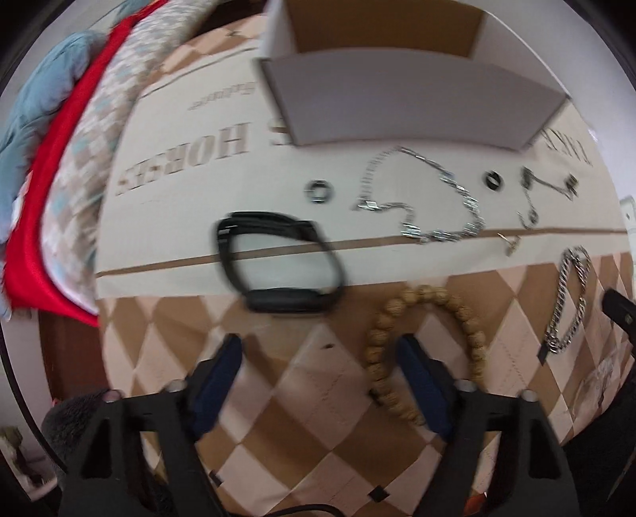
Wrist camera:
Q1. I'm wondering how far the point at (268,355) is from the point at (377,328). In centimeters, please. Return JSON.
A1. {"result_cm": 6}

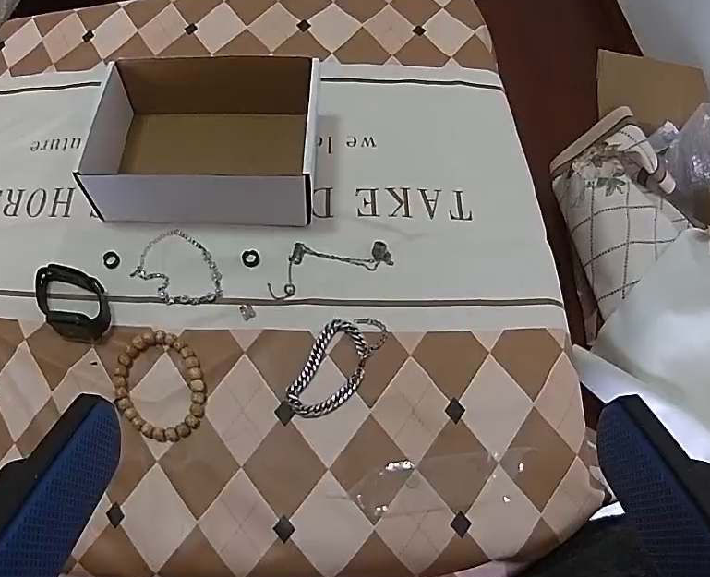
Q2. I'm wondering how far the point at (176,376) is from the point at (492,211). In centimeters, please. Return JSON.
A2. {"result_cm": 29}

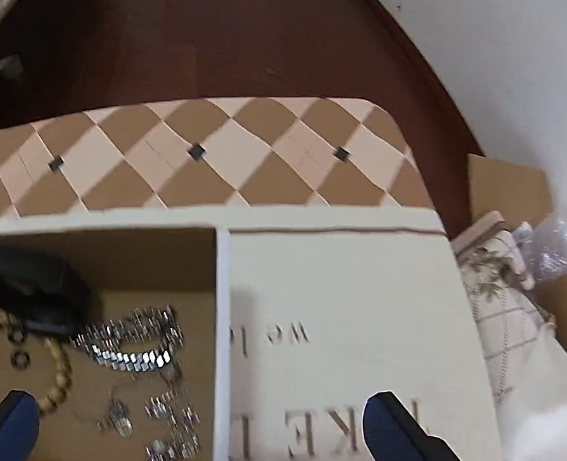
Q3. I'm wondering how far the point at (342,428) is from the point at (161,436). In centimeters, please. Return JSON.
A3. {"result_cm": 11}

